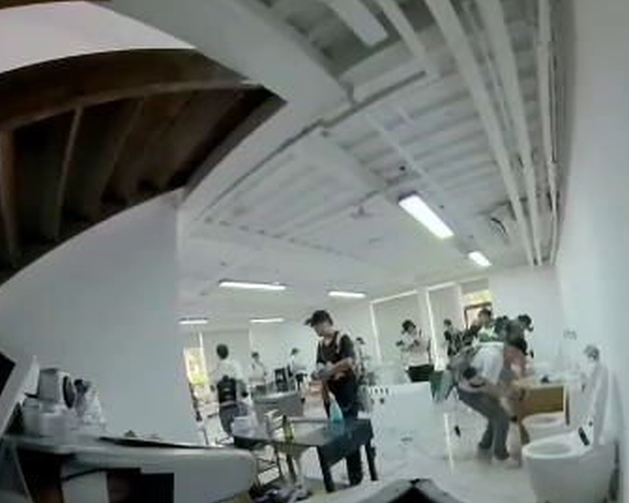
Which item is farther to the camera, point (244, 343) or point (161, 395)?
point (244, 343)

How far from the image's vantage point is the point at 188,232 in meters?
2.867

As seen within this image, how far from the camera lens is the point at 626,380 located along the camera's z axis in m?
0.780

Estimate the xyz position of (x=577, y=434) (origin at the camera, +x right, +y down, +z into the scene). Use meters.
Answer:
(1.718, 1.152, 1.067)

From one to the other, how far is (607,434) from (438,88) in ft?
8.211

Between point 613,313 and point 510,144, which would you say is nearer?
point 613,313

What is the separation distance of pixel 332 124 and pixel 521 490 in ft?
9.481

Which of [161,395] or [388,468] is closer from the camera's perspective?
[161,395]

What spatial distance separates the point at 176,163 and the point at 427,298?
3.762m

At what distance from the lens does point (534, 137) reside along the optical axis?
187.6 cm

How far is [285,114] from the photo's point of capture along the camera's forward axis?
5.549ft

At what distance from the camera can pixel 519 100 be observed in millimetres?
1278

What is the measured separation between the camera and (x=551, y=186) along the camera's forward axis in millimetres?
1935

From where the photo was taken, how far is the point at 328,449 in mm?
1345

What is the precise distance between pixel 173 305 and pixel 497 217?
11.687ft

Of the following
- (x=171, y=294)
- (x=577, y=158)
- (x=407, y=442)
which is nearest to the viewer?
(x=577, y=158)

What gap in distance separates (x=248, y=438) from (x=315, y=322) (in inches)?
45.03

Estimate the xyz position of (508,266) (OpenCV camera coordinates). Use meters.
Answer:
(3.152, 0.082, 4.043)

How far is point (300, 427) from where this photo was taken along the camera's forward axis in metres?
1.773

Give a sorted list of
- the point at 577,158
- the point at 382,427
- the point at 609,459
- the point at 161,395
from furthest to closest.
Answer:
1. the point at 382,427
2. the point at 161,395
3. the point at 577,158
4. the point at 609,459

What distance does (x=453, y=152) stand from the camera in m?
2.299

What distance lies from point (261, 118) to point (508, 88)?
1.338 metres

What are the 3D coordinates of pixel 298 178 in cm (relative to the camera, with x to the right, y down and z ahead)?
(-15.2, -65.2, 272.3)
